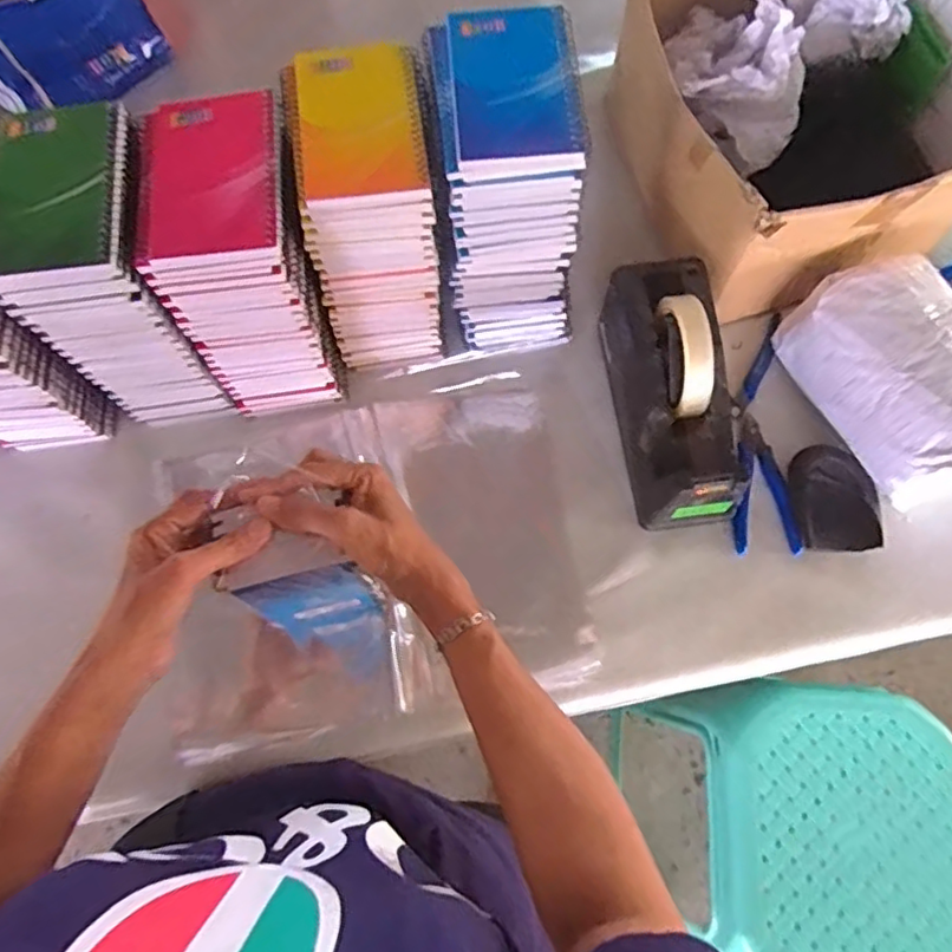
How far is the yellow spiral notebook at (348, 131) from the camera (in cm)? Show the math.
Opposite edges: (346, 47), (364, 196)
True span: about 10.3 cm
Span in the image = sqrt((364 - 346)^2 + (196 - 47)^2) = 150 px
Focal length: about 710 px
Depth = focal length * true span / span in the image = 710 * 10.3 / 150 = 48.8 cm
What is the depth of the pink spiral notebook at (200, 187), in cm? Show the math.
Opposite edges: (209, 96), (209, 255)
True span: about 10.6 cm
Span in the image = 255 - 96 = 159 px
Depth = focal length * true span / span in the image = 710 * 10.6 / 159 = 47.3 cm
